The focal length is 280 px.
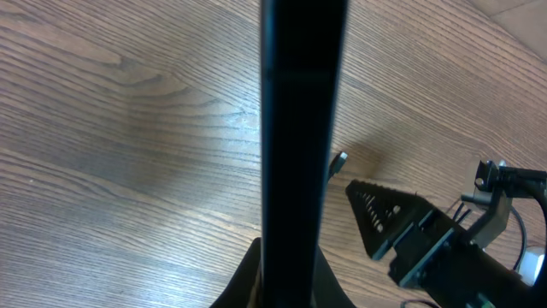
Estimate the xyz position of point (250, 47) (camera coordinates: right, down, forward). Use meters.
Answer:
(-0.026, -0.117, 0.304)

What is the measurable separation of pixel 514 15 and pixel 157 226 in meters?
0.525

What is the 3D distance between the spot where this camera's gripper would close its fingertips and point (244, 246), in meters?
0.259

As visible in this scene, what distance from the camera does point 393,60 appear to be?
1.159 ft

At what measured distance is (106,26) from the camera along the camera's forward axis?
0.873ft

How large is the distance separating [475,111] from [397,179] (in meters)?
0.157

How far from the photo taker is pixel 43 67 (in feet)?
0.846

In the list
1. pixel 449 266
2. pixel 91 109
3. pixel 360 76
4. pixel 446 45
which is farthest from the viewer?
pixel 446 45

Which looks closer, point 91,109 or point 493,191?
point 493,191

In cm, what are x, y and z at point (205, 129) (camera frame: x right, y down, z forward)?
(-7.5, -2.7, 30.6)

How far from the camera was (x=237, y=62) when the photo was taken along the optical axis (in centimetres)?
30.3

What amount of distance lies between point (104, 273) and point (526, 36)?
0.627 m

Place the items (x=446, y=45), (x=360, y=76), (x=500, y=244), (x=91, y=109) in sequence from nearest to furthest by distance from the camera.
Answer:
(x=91, y=109), (x=360, y=76), (x=446, y=45), (x=500, y=244)

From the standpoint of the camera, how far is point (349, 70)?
339mm

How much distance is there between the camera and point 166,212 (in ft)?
1.012

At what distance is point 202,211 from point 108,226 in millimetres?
99

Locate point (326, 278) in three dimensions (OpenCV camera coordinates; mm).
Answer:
(13, 30, 67)

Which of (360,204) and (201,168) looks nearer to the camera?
(360,204)

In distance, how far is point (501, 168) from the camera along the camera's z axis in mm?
222

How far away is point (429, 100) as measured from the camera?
1.237 feet

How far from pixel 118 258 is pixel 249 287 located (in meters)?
0.301

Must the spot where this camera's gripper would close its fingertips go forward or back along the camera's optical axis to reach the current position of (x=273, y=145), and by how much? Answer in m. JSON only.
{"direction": "back", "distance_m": 0.050}

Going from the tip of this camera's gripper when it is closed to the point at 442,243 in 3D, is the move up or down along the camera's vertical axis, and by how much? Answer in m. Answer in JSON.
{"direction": "down", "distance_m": 0.034}

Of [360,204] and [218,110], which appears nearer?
[360,204]

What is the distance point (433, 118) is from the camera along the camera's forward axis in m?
0.383

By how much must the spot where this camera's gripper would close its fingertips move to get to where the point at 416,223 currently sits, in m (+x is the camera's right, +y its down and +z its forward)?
(0.115, 0.022, 0.126)

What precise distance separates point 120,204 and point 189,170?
0.263 feet
